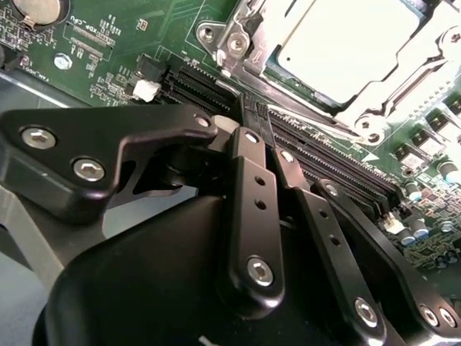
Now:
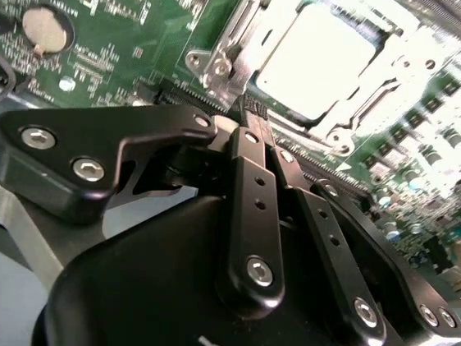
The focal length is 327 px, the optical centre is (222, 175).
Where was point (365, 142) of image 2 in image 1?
[397, 130]
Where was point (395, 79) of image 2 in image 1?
[440, 56]
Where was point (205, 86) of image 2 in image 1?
[219, 64]
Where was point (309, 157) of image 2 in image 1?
[333, 146]
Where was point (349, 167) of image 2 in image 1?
[377, 158]
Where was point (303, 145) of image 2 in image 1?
[327, 132]
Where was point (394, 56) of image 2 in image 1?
[441, 28]
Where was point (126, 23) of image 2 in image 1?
out of view
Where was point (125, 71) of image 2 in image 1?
[127, 46]
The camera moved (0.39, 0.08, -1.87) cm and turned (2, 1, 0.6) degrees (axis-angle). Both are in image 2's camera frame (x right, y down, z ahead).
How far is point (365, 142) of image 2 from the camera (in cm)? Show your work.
Same point in image 1: (397, 130)
Lens distortion: small
With the camera's turn undone = (397, 130) rotated by (-2, -1, -0.6) degrees = (389, 140)
Disparity in x = 389 - 365 = 24 px
Pixels from centre = 389 - 222 = 167 px
Depth = (focal length · move right - pixels from centre · move ahead) / disparity = (327 · 0.39 - 167 · (-1.87)) / 24 = (127.53 - (-312.29)) / 24 = 439.82 / 24 = 18.3 cm
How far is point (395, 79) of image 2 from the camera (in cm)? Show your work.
Same point in image 1: (440, 56)
Lens distortion: small
With the camera's turn undone = (440, 56) rotated by (-2, -1, -0.6) degrees = (428, 68)
Disparity in x = 428 - 395 = 33 px
Pixels from centre = 428 - 222 = 206 px
Depth = (focal length · move right - pixels from centre · move ahead) / disparity = (327 · 0.39 - 206 · (-1.87)) / 33 = (127.53 - (-385.22)) / 33 = 512.75 / 33 = 15.5 cm
